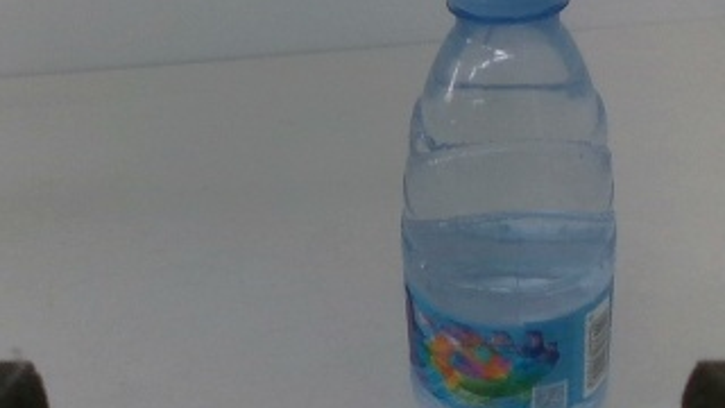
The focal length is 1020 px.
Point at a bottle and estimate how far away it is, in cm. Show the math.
Pixel: (506, 168)
Edge pixels: (404, 194), (612, 194)
Apparent size = 612 - 404 = 208 px
Actual size ≈ 5.8 cm
Distance = focal length · actual size / apparent size = 1020 · 5.8 / 208 = 28.4 cm
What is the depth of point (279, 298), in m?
0.421
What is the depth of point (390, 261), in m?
0.437
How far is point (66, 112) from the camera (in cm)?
59.2
